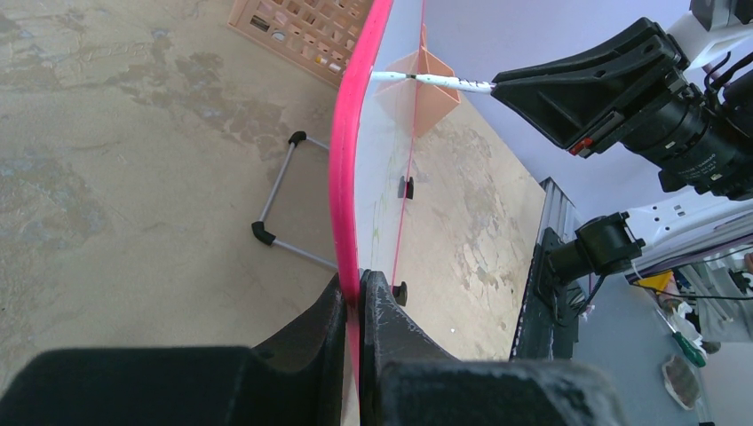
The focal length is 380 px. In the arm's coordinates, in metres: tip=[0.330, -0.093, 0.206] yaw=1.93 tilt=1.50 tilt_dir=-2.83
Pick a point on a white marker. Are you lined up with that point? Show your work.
White marker: at (482, 86)
Where the gripper would land if it went straight down: (214, 383)
Gap right in the image ≈ 0.115 m
Gap up in the image ≈ 0.224 m
Image right, in the arm's axes = (cos(yaw), sin(yaw)) = (cos(1.93), sin(1.93)) = (-0.352, 0.936)
Image up, in the arm's axes = (-sin(yaw), cos(yaw)) = (-0.936, -0.352)
Move = gap right × image right + gap up × image up = 0.115 × (-0.352, 0.936) + 0.224 × (-0.936, -0.352) = (-0.250, 0.029) m
Goal = tip + move = (0.330, -0.093) + (-0.250, 0.029) = (0.080, -0.064) m
Distance to move = √((-0.250)² + 0.029²) = 0.252 m
Lined up (within 0.02 m)? 0.252 ≥ 0.02, so no
